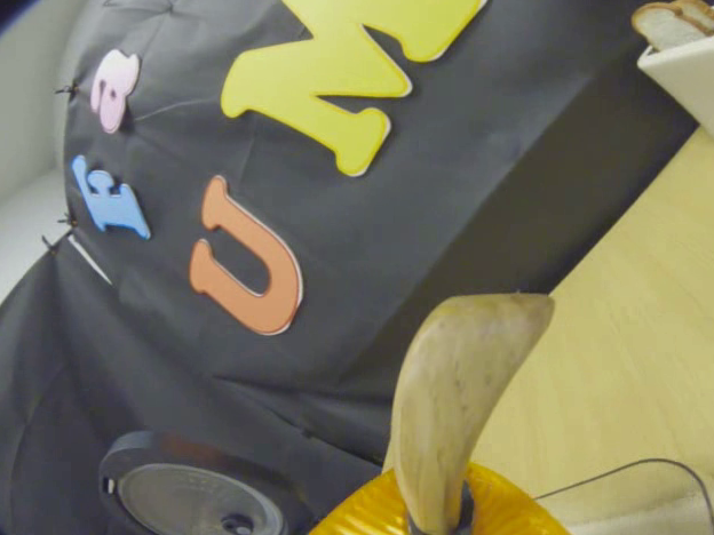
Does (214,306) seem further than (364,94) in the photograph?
Yes

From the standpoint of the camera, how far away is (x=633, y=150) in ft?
1.280

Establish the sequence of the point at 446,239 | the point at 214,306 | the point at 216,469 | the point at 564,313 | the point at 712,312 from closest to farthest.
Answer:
the point at 712,312 < the point at 216,469 < the point at 564,313 < the point at 446,239 < the point at 214,306

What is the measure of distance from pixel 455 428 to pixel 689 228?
17.40 inches

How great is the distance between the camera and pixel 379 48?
1.419ft

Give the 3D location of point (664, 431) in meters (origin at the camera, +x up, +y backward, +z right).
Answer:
(-0.146, -0.203, 0.248)

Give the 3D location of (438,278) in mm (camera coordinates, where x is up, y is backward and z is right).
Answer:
(-18, -598, 132)

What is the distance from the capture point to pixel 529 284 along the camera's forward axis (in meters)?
0.556

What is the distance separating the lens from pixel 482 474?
0.347 ft

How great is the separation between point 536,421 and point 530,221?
12.38 inches

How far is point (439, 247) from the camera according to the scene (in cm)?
56.4

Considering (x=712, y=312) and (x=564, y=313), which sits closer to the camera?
(x=712, y=312)

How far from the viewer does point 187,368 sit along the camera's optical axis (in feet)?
3.051

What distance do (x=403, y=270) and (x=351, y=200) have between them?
0.500 ft

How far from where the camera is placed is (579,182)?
44.2cm

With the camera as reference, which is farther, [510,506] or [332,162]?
[332,162]

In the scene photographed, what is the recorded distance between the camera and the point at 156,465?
0.280 meters

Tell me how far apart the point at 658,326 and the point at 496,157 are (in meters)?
0.315

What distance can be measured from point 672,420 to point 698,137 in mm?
473

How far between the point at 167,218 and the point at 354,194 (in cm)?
47.0

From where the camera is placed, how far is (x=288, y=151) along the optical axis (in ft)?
1.900

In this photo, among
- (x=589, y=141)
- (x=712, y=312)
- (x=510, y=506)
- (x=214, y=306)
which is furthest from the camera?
(x=214, y=306)

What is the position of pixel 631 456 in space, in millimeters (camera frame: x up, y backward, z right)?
(-178, -217, 228)
